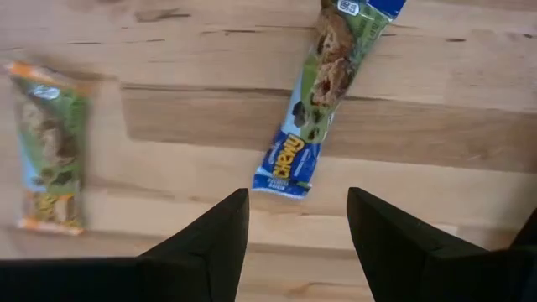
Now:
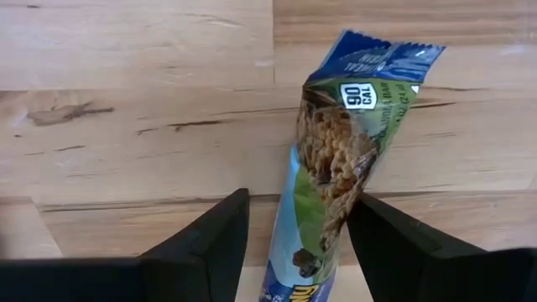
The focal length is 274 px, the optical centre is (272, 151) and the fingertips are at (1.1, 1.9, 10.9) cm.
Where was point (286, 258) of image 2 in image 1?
[289, 112]
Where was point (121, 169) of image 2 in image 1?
[184, 59]
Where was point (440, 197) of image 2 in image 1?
[388, 104]
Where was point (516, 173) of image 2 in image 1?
[432, 90]
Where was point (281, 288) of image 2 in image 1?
[281, 136]
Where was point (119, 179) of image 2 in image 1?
[181, 68]
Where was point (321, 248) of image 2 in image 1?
[310, 101]
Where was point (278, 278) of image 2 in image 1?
[281, 128]
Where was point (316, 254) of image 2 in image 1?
[307, 107]
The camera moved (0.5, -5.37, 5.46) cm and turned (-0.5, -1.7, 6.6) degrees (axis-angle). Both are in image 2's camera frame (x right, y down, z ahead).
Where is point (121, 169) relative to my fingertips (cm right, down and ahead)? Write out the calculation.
Same point in image 1: (184, 59)
Lens distortion: small
Without the rotation = (184, 59) rotated by (0.5, 1.7, -6.6) degrees = (183, 67)
Parallax in y = 67 - 169 = -102 px
Pixels from centre = 67 - 151 = -84 px
Depth = (focal length · move down - pixels from centre · move ahead) / parallax = (274 · (-5.37) - (-84) · 5.46) / (-102) = (-1471.38 - (-458.64)) / (-102) = -1012.74 / (-102) = 9.9 cm
Right of the camera = (x - centre x) · depth / focal length = (121 - 272) · 9.9 / 274 = -5.5 cm
Down from the camera = (y - centre y) · depth / focal length = (169 - 151) · 9.9 / 274 = 0.7 cm
Offset = (right, down, depth) - fingertips = (-5.5, 0.7, 9.9) - (1.1, 1.9, 10.9) = (-6.6, -1.2, -1.0) cm
Would the fingertips close on that exact spot? no
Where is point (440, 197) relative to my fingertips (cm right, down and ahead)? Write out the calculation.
Same point in image 1: (388, 104)
Lens distortion: small
Without the rotation = (388, 104) rotated by (0.5, 1.7, -6.6) degrees = (391, 87)
Parallax in y = 87 - 197 = -110 px
Pixels from centre = 87 - 151 = -64 px
Depth = (focal length · move down - pixels from centre · move ahead) / parallax = (274 · (-5.37) - (-64) · 5.46) / (-110) = (-1471.38 - (-349.44)) / (-110) = -1121.94 / (-110) = 10.2 cm
Right of the camera = (x - centre x) · depth / focal length = (440 - 272) · 10.2 / 274 = 6.3 cm
Down from the camera = (y - centre y) · depth / focal length = (197 - 151) · 10.2 / 274 = 1.7 cm
Offset = (right, down, depth) - fingertips = (6.3, 1.7, 10.2) - (1.1, 1.9, 10.9) = (5.2, -0.2, -0.7) cm
Would the fingertips close on that exact spot? no
